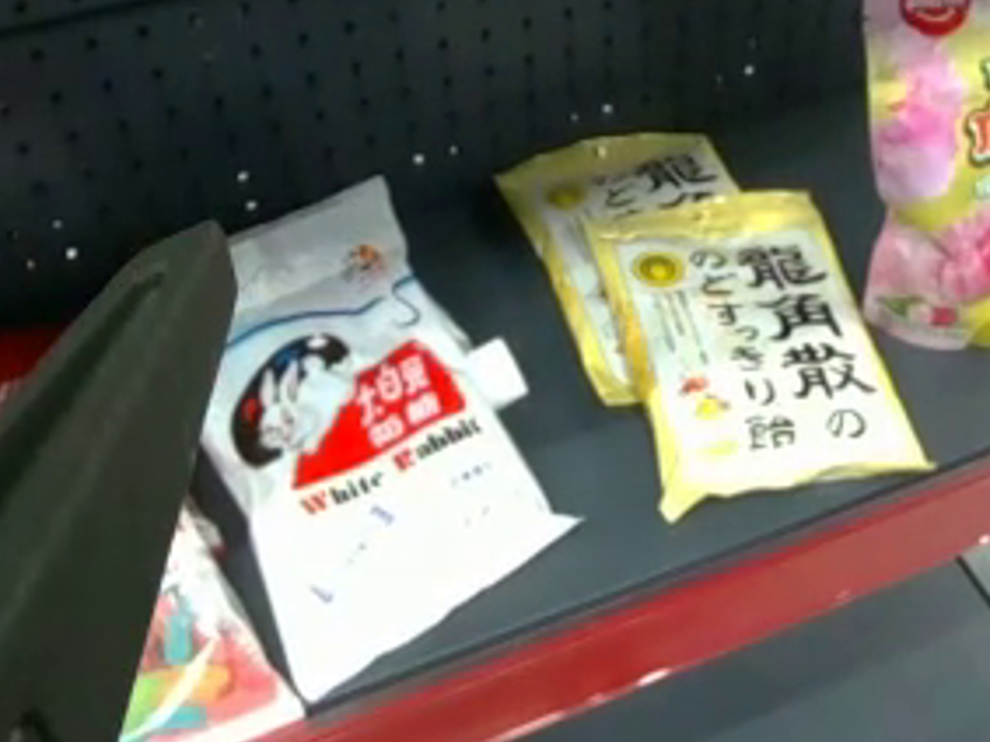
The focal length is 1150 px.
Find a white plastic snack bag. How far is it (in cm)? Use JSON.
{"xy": [355, 435], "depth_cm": 51.5}
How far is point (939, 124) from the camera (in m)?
0.525
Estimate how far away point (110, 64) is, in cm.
55.1
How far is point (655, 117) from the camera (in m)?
0.708
